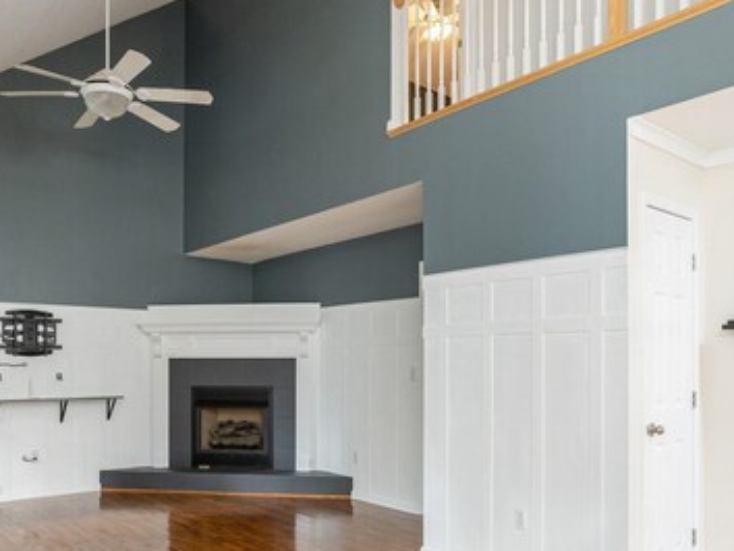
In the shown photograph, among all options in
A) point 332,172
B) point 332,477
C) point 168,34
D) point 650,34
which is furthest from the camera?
point 168,34

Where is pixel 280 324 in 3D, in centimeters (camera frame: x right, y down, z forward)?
(-94, 54, 706)

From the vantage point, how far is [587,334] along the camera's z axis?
3716 millimetres

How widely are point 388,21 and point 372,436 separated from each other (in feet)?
11.9

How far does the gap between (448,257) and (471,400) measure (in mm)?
961

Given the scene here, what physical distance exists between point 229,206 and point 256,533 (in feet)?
11.1

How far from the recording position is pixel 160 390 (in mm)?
7133

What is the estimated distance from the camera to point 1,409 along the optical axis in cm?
603

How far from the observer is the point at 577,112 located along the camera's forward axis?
389 cm

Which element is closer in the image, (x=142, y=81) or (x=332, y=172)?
(x=332, y=172)

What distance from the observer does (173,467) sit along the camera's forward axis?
6.99 metres

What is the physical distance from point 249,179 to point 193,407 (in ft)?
8.55

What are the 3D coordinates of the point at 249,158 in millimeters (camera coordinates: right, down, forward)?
(-1160, -1114, 6547)

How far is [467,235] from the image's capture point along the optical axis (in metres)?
4.40

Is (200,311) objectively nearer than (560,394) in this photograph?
No

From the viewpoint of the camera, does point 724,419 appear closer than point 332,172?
Yes

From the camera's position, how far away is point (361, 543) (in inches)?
187

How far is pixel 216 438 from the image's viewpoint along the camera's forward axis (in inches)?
282

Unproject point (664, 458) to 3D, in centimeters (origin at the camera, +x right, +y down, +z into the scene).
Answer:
(168, 106, 379)

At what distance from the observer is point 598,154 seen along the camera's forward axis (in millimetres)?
3767

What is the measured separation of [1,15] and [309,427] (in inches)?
182

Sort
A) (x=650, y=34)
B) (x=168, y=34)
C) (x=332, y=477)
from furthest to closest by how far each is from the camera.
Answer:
(x=168, y=34), (x=332, y=477), (x=650, y=34)

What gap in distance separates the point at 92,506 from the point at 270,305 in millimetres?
2712
